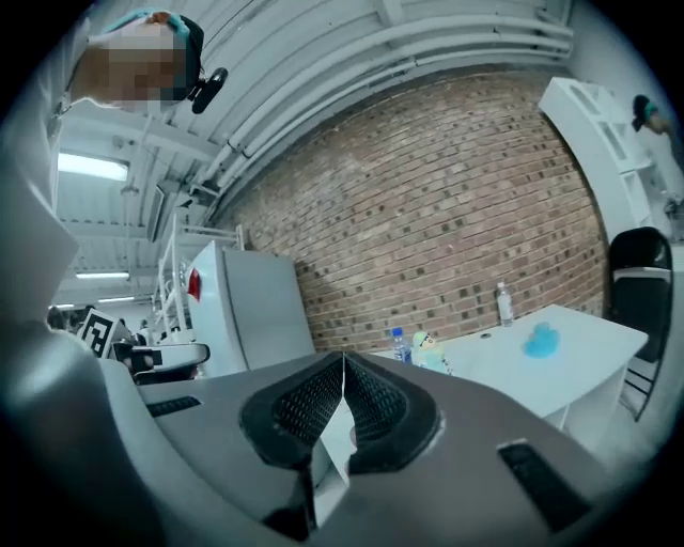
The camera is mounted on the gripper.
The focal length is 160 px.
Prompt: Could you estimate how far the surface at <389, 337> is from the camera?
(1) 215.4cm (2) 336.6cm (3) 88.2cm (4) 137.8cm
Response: 3

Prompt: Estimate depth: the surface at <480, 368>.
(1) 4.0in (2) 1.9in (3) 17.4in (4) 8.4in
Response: 3

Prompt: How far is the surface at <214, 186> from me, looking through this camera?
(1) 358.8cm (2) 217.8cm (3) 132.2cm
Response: 3

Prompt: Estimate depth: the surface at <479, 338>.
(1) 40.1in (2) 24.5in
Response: 2

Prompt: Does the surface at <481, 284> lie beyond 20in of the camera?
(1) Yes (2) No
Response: 1

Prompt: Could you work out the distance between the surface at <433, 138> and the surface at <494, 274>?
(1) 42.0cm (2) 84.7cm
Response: 2

